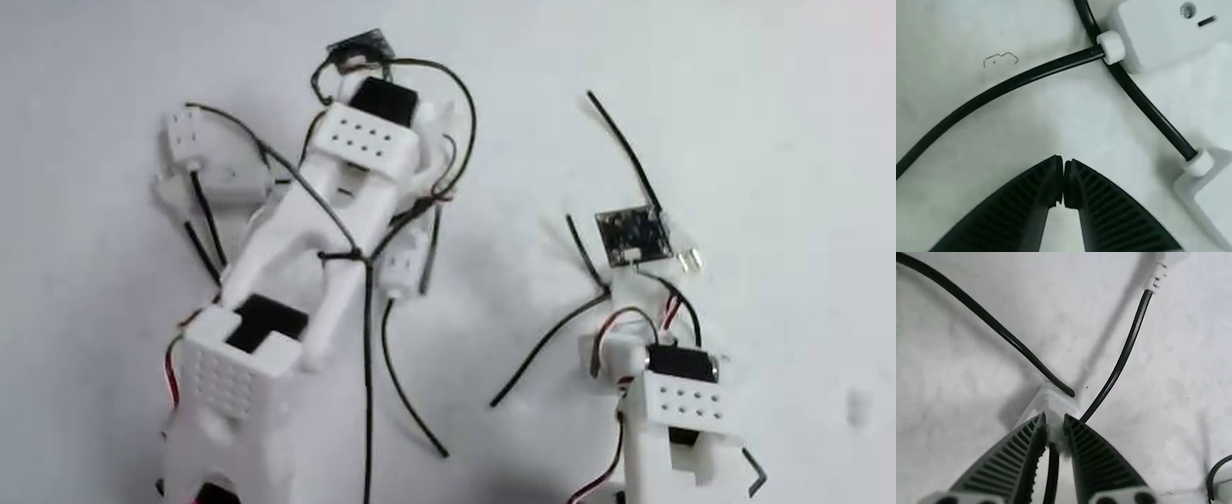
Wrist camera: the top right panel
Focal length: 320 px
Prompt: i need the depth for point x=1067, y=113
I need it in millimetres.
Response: 137 millimetres

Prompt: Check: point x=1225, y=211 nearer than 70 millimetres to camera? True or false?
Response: false

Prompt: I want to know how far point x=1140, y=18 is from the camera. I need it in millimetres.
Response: 115 millimetres

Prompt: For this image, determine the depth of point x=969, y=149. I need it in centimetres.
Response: 13.7 centimetres

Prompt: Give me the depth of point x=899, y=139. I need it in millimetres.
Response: 135 millimetres

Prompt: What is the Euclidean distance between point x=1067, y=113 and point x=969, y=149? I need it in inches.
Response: 1.7 inches

